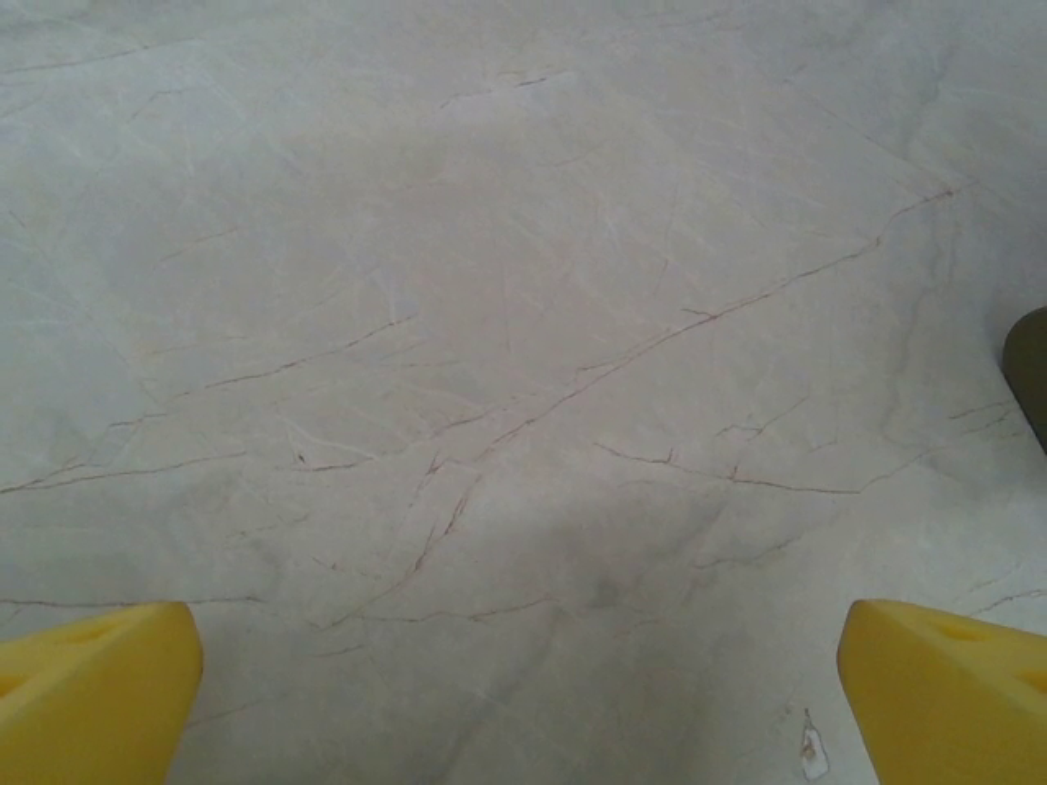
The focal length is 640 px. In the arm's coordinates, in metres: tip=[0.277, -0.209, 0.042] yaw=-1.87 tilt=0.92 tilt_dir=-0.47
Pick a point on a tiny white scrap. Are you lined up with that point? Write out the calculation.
Tiny white scrap: pixel (812, 751)
Where the gripper would land, going straight down: (488, 650)
Error right in the image: about 0.062 m
Error up in the image: about -0.018 m
Image right, in the arm's axes = (cos(yaw), sin(yaw)) = (cos(-1.87), sin(-1.87)) = (-0.295, -0.956)
Image up, in the arm's axes = (-sin(yaw), cos(yaw)) = (0.956, -0.295)
Move = error right * image right + error up * image up = 0.062 * (-0.295, -0.956) + (-0.018) * (0.956, -0.295) = (-0.035, -0.054) m
New position = tip + move = (0.277, -0.209) + (-0.035, -0.054) = (0.242, -0.263) m
Length of the move = sqrt((-0.035)^2 + (-0.054)^2) = 0.064 m
Lined up (within 0.02 m)? 0.064 >= 0.02, so no
